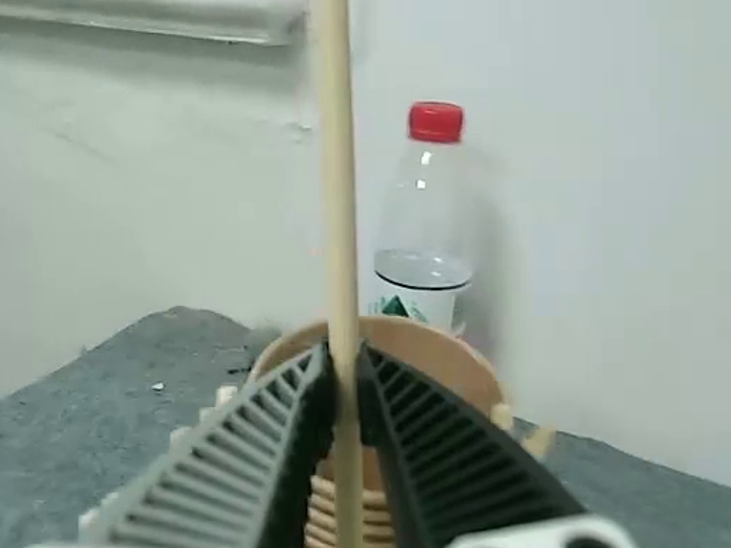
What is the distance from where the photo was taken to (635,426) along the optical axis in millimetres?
419

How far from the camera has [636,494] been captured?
379mm

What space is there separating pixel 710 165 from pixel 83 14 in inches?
17.71

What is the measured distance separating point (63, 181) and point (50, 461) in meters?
0.290

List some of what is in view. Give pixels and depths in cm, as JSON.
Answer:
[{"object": "plain white wall", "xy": [625, 120], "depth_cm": 36.7}]

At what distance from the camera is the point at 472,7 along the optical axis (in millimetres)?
385

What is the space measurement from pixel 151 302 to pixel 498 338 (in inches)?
11.46

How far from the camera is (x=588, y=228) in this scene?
1.291 feet

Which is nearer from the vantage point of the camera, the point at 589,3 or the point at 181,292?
the point at 589,3

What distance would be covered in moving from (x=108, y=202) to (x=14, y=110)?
11.9 cm

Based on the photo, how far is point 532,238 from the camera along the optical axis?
1.348 feet

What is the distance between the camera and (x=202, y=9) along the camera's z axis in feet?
1.441

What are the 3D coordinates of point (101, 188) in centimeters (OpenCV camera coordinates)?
(-21.7, -7.1, 53.7)

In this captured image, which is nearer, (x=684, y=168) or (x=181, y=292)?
(x=684, y=168)

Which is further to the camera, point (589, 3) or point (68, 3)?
point (68, 3)

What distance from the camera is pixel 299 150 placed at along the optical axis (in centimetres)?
45.1

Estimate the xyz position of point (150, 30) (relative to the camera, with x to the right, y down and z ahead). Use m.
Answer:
(-0.156, -0.176, 0.465)

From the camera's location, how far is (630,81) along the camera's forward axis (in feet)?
1.179
